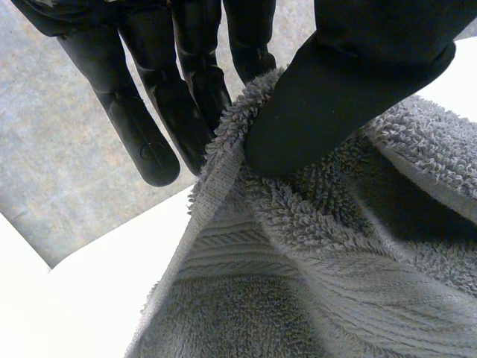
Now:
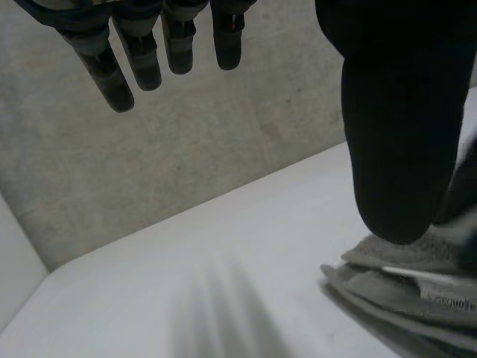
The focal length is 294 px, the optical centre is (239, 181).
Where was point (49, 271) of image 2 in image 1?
[51, 267]
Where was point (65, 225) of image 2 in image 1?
[59, 222]
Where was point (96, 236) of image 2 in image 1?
[91, 228]
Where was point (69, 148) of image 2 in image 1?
[50, 148]
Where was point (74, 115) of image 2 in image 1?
[49, 114]
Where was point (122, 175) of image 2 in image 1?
[107, 168]
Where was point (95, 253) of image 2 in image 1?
[93, 245]
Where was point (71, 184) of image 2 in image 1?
[59, 182]
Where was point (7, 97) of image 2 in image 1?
out of view
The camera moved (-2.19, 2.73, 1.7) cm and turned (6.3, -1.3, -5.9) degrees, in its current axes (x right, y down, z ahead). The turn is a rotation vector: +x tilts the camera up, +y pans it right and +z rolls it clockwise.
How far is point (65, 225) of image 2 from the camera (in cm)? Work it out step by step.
In image 1: (59, 222)
Lens distortion: small
With the camera's turn undone = (59, 222) rotated by (-6.3, 1.3, 5.9) degrees = (60, 236)
Parallax in y = 236 − 225 = 11 px
Pixels from centre = 236 − 181 = 55 px
Depth = (focal length × move down − pixels from centre × move ahead) ÷ parallax = (294 × 2.73 − 55 × 1.7) ÷ 11 = (802.62 − 93.5) ÷ 11 = 709.12 ÷ 11 = 64.5 cm
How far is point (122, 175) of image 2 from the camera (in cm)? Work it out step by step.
In image 1: (107, 168)
Lens distortion: small
With the camera's turn undone = (107, 168) rotated by (-6.3, 1.3, 5.9) degrees = (115, 187)
Parallax in y = 187 − 175 = 12 px
Pixels from centre = 187 − 181 = 6 px
Depth = (focal length × move down − pixels from centre × move ahead) ÷ parallax = (294 × 2.73 − 6 × 1.7) ÷ 12 = (802.62 − 10.2) ÷ 12 = 792.42 ÷ 12 = 66.0 cm
